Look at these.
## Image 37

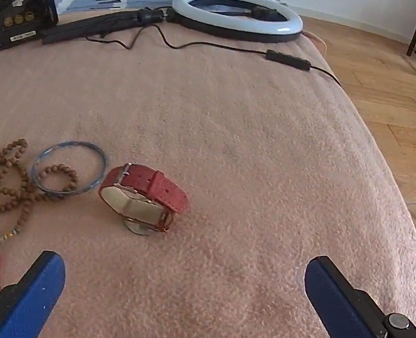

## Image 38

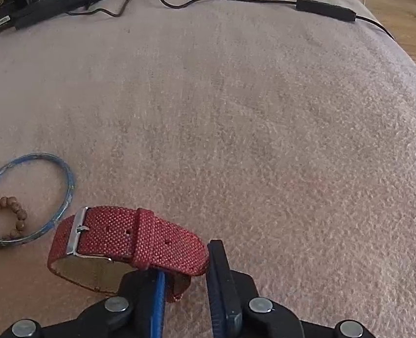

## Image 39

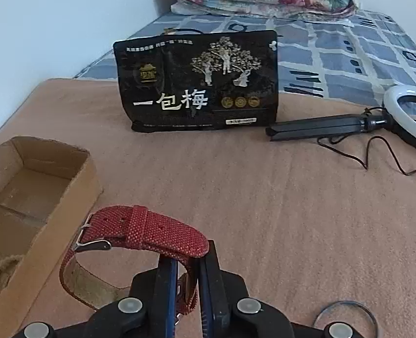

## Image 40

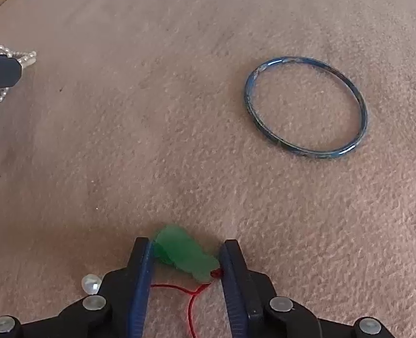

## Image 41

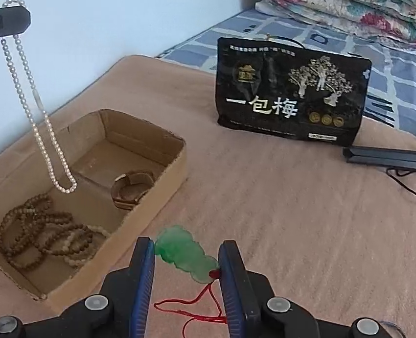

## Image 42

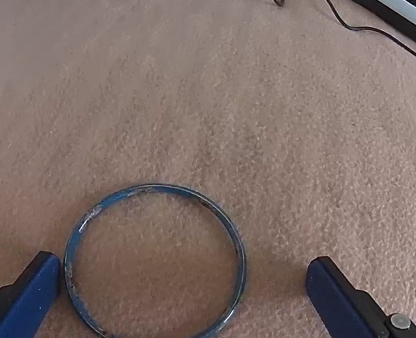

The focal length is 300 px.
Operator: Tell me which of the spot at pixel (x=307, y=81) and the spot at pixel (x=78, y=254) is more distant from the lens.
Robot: spot at pixel (x=307, y=81)
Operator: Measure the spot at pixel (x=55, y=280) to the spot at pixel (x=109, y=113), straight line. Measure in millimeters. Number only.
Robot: 88
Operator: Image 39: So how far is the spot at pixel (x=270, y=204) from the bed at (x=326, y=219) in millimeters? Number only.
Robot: 71
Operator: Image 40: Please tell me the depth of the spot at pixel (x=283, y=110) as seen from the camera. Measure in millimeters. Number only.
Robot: 154
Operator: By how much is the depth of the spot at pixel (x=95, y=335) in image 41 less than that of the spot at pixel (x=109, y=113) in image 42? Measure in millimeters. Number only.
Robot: 85
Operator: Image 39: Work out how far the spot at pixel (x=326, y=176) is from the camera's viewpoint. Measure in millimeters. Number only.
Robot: 383
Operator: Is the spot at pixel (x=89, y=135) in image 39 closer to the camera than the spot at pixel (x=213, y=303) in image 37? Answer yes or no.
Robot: No.
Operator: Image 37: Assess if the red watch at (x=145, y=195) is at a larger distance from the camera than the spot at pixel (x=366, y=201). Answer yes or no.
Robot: No.
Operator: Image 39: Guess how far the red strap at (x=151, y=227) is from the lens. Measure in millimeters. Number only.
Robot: 106
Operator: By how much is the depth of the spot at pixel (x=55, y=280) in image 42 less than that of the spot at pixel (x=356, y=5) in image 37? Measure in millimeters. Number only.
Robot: 1375
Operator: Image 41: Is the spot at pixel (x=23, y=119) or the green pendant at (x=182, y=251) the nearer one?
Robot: green pendant at (x=182, y=251)
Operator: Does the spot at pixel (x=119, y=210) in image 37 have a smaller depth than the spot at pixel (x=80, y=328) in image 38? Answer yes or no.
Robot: No.
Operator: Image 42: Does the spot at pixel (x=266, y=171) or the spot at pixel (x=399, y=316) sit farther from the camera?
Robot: spot at pixel (x=266, y=171)
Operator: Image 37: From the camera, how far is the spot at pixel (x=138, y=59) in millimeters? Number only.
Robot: 390
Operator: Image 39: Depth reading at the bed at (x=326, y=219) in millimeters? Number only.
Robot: 330
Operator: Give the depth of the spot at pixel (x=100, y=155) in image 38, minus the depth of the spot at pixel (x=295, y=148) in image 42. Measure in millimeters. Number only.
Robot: 30
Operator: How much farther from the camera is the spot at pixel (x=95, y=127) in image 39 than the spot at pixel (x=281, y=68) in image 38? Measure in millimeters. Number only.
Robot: 268
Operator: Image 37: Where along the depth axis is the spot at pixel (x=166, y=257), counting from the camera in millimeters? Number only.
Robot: 210
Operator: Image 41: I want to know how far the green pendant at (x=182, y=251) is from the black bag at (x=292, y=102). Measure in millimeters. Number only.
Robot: 377
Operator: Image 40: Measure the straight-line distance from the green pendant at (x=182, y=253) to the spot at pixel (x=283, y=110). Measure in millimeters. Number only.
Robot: 89
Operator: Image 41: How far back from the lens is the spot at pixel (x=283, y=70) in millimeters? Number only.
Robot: 422
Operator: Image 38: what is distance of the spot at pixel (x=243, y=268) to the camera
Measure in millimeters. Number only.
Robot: 137
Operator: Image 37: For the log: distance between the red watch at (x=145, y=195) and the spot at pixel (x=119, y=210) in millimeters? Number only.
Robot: 50
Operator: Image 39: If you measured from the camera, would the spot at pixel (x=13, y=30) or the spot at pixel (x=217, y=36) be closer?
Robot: spot at pixel (x=217, y=36)
